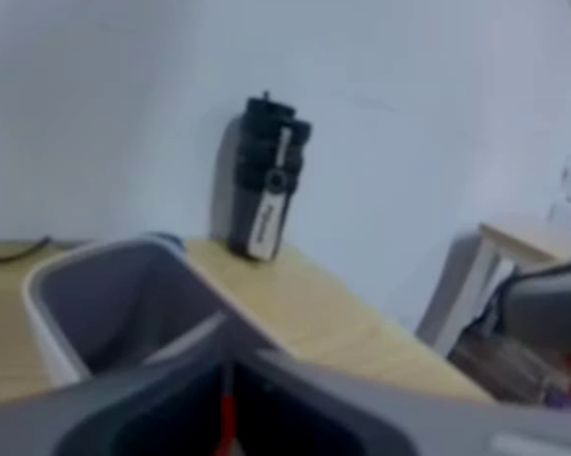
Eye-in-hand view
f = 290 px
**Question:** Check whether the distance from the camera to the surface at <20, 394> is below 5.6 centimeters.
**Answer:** Nope.

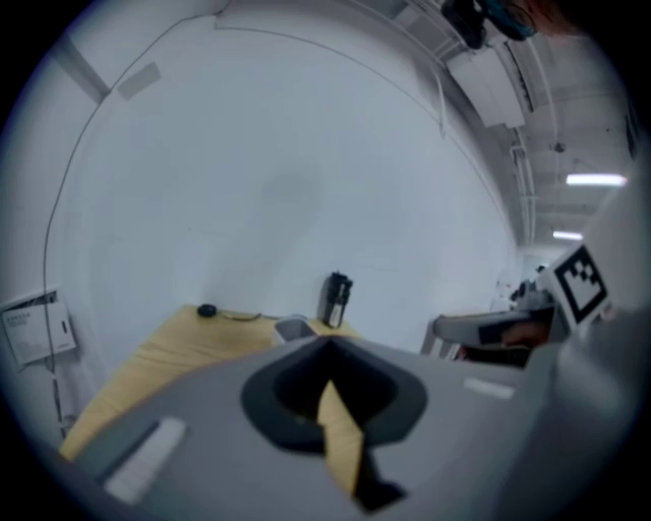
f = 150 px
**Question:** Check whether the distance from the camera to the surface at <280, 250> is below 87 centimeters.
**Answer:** Yep.

